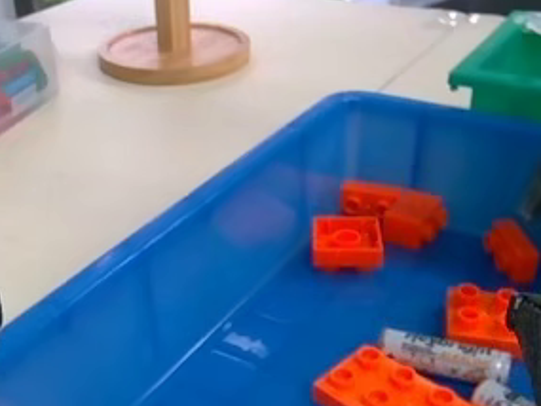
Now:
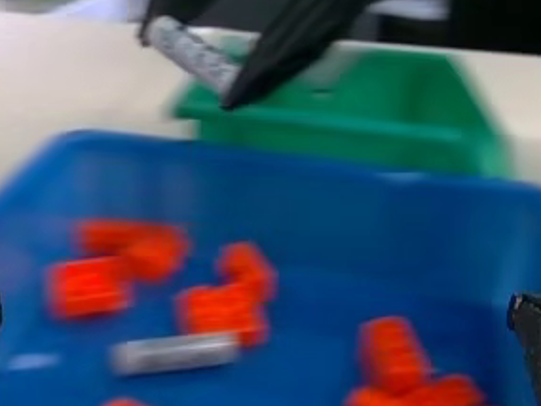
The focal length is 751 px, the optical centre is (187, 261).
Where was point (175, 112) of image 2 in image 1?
[454, 80]
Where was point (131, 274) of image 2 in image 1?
[391, 234]
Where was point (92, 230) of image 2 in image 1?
[354, 191]
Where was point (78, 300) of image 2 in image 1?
[336, 251]
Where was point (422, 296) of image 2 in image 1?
out of view
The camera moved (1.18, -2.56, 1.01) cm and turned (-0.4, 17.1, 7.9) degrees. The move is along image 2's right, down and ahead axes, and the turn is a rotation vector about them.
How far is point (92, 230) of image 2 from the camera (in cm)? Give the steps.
Same point in image 1: (354, 191)
Lens distortion: small
Without the rotation = (354, 191) rotated by (0.4, -17.1, -7.9) degrees = (116, 181)
Disparity in y = 181 − 230 = -49 px
Pixels from centre = 181 − 261 = -80 px
Depth = (focal length × move down − pixels from centre × move ahead) / disparity = (751 × (-2.56) − (-80) × 1.01) / (-49) = (-1922.56 − (-80.8)) / (-49) = -1841.76 / (-49) = 37.6 cm
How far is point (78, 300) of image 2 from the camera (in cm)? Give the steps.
Same point in image 1: (336, 251)
Lens distortion: small
Without the rotation = (336, 251) rotated by (0.4, -17.1, -7.9) degrees = (107, 241)
Disparity in y = 241 − 300 = -59 px
Pixels from centre = 241 − 261 = -20 px
Depth = (focal length × move down − pixels from centre × move ahead) / disparity = (751 × (-2.56) − (-20) × 1.01) / (-59) = (-1922.56 − (-20.2)) / (-59) = -1902.36 / (-59) = 32.2 cm
